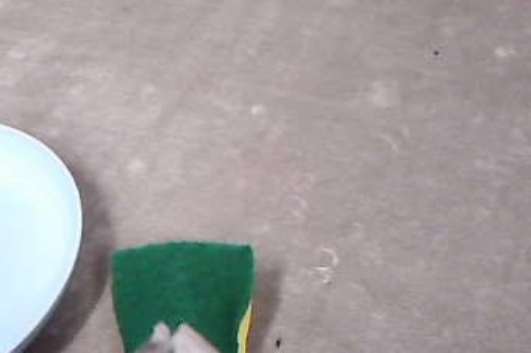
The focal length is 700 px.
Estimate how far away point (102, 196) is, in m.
0.401
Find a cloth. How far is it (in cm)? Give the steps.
Location: (185, 291)
Edges: (113, 298), (248, 309)
Size in the image = √((248 - 113)² + (309 - 298)²) = 135 px
Real size ≈ 6.1 cm
Distance from the camera = focal length · real size / size in the image = 700 · 6.1 / 135 = 31.6 cm
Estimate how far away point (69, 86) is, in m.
0.471
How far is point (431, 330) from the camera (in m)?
0.320
